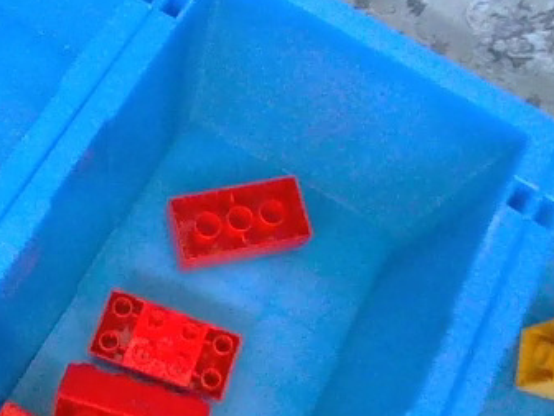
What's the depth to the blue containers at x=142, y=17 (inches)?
9.2
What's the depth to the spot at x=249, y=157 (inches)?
13.6
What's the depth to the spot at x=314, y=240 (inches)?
13.3
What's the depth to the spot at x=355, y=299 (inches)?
13.1
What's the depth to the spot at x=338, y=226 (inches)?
13.5
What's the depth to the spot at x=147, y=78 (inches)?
9.2
